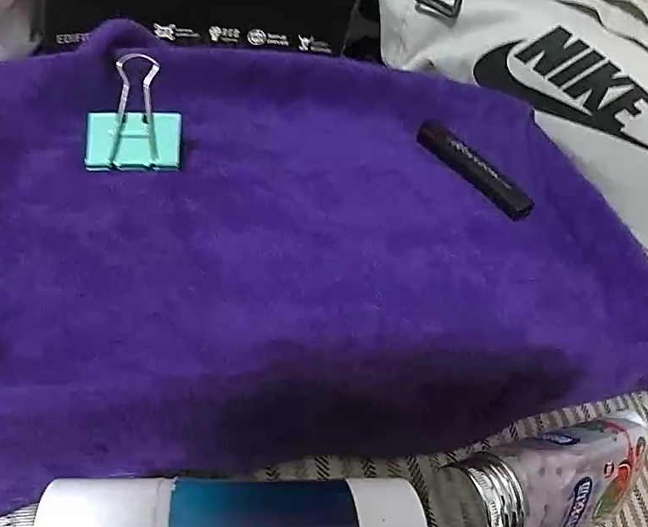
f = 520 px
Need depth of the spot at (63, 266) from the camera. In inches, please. Close to 6.9 inches.
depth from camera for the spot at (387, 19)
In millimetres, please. That's 365 millimetres.
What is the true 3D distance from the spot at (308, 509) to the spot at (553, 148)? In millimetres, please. approx 290 millimetres
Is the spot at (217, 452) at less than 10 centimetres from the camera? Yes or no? no
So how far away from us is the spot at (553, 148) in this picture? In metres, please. 0.303 metres from the camera.
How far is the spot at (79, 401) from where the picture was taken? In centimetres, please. Its depth is about 10.8 centimetres.
